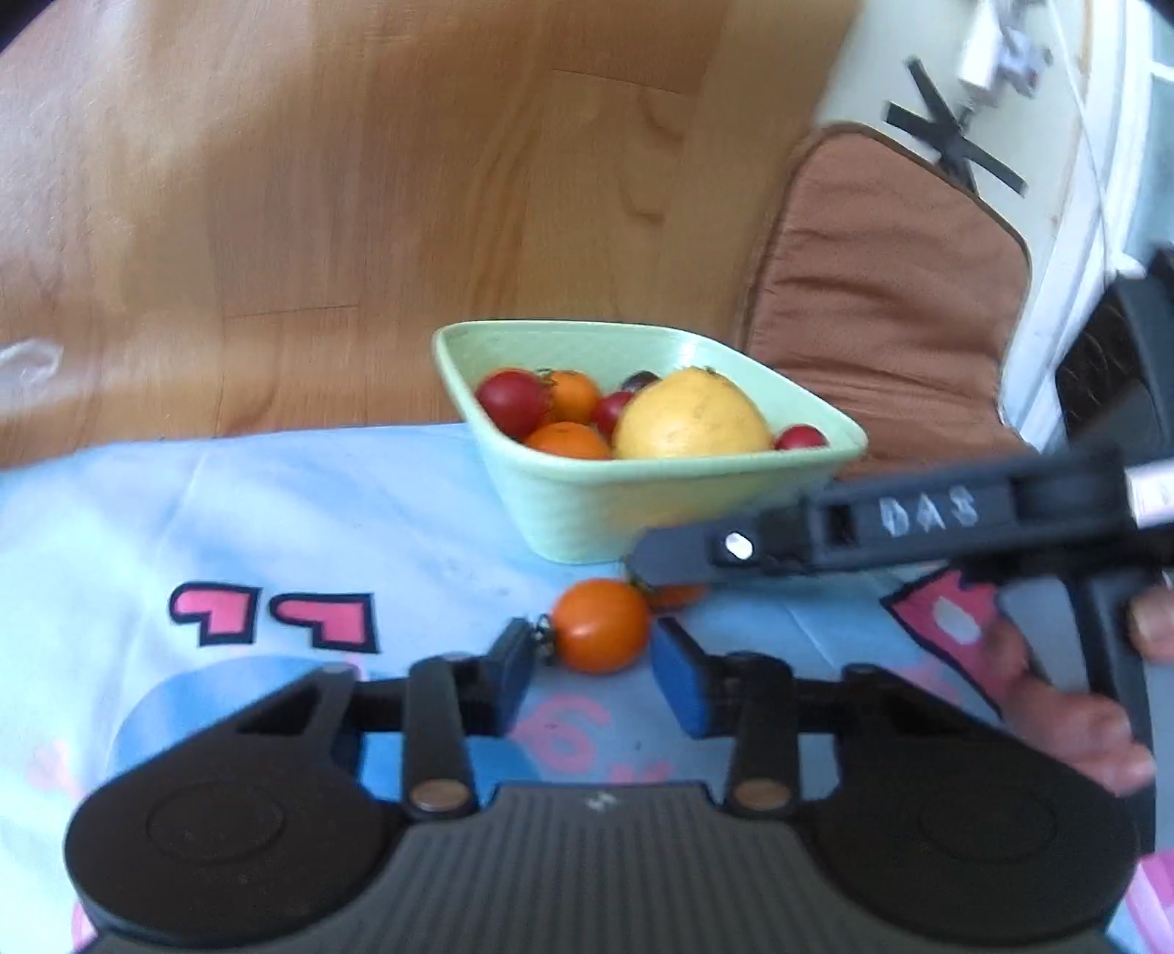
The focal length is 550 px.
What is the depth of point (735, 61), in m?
0.228
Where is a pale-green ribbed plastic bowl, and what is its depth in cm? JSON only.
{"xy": [577, 511], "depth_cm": 17.8}
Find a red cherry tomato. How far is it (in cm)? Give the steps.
Pixel: (515, 398)
Opposite edges: (493, 372), (538, 425)
Span in pixels = sqrt((538 - 493)^2 + (425 - 372)^2) = 70 px
Real span: about 2.9 cm
Depth = focal length * real span / span in pixels = 550 * 2.9 / 70 = 22.8 cm
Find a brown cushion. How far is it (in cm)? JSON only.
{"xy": [890, 286], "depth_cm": 35.7}
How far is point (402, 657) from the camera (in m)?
0.153
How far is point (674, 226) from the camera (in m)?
0.305
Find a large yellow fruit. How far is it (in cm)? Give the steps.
Pixel: (695, 412)
Opposite edges: (621, 415), (757, 409)
Span in pixels = sqrt((757 - 621)^2 + (415 - 409)^2) = 136 px
Real span: about 5.5 cm
Depth = focal length * real span / span in pixels = 550 * 5.5 / 136 = 22.2 cm
